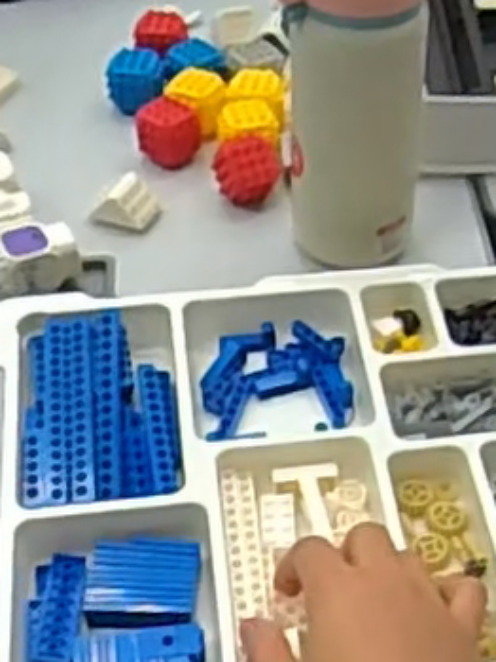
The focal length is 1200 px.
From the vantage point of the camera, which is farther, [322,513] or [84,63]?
[84,63]

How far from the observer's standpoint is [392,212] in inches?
27.39

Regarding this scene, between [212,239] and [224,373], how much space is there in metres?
0.126

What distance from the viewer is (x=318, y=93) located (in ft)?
2.128

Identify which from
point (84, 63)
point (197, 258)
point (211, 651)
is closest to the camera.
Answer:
point (211, 651)

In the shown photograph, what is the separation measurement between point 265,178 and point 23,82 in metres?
0.218

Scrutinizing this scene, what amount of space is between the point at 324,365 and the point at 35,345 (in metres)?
0.150

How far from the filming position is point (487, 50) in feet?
2.639

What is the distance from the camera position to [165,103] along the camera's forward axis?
795 millimetres

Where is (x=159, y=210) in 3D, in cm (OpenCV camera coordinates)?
(-5.3, -7.2, 75.0)

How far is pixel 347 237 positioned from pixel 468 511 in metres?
0.199

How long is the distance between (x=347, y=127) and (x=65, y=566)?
28.3cm

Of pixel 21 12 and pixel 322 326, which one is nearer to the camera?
pixel 322 326

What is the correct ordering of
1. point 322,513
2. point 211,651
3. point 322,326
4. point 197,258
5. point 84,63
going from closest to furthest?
point 211,651
point 322,513
point 322,326
point 197,258
point 84,63

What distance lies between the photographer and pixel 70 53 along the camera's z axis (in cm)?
89.7

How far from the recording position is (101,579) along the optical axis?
523mm

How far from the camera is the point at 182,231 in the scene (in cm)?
74.2

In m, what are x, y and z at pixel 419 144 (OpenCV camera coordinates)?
(0.111, -0.119, 0.786)

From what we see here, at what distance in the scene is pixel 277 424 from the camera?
0.620 metres

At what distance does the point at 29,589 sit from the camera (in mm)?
517

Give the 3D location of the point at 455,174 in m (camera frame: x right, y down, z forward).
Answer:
(0.131, -0.098, 0.767)

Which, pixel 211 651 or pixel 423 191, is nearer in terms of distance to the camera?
pixel 211 651

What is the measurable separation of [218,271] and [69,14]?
31.6cm
